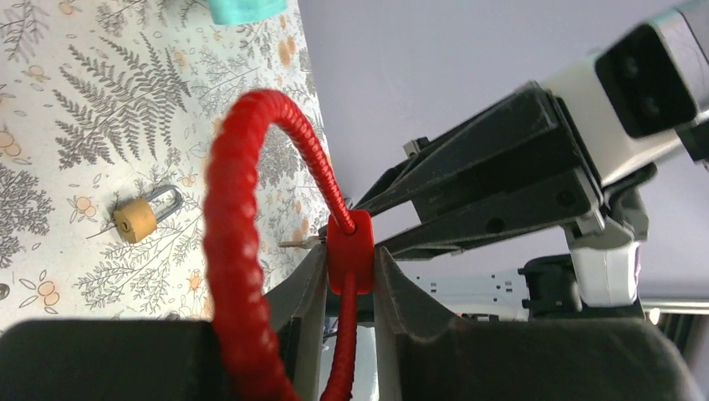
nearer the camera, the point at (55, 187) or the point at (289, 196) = point at (55, 187)
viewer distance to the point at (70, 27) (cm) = 25.5
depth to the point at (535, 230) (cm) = 17.2
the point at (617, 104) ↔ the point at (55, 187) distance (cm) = 33.1
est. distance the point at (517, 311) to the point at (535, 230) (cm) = 36.7
